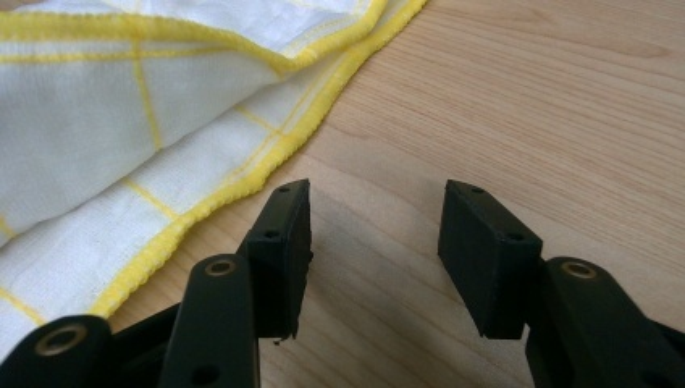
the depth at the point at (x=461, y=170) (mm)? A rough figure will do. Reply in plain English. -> Measured from the camera, the point at (x=461, y=170) is 121 millimeters away.
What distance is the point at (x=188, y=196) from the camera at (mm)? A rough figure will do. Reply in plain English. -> In camera coordinates, the point at (x=188, y=196) has a depth of 121 millimeters.
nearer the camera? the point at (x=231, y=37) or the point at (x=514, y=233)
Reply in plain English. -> Looking at the point at (x=231, y=37) and the point at (x=514, y=233), the camera sits closer to the point at (x=514, y=233).
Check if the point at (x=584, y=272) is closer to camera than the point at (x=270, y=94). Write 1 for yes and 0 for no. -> 1
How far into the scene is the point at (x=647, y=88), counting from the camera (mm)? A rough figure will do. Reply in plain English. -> The distance between the lens and the point at (x=647, y=88) is 133 millimeters.
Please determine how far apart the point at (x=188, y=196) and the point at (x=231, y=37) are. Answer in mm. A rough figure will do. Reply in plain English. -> The 3D distance between the point at (x=188, y=196) and the point at (x=231, y=37) comes to 54 millimeters.
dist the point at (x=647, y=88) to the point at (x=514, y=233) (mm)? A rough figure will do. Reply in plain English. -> Between the point at (x=647, y=88) and the point at (x=514, y=233), the distance is 117 millimeters.
